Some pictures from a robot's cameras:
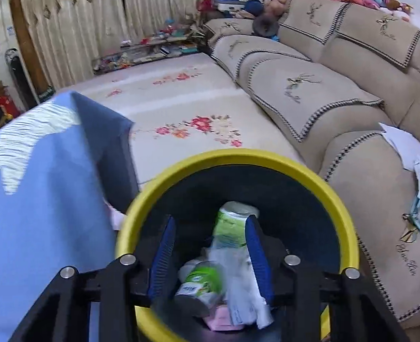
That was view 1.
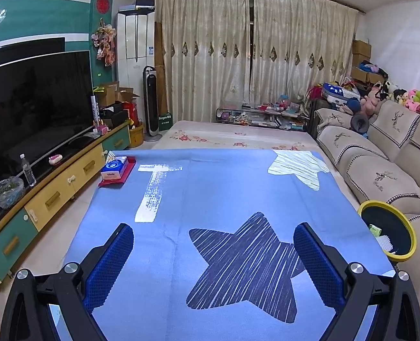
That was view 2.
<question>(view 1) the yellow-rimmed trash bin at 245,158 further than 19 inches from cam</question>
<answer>No</answer>
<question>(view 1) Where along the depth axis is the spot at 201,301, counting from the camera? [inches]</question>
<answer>Close to 8.3 inches.</answer>
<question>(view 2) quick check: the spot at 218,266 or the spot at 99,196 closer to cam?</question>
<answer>Closer: the spot at 218,266</answer>
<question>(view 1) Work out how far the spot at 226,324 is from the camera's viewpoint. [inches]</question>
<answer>About 8.3 inches from the camera.</answer>
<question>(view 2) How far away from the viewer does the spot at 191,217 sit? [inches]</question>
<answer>That's 14.2 inches.</answer>
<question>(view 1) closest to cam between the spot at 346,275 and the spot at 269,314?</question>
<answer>The spot at 346,275 is nearer.</answer>
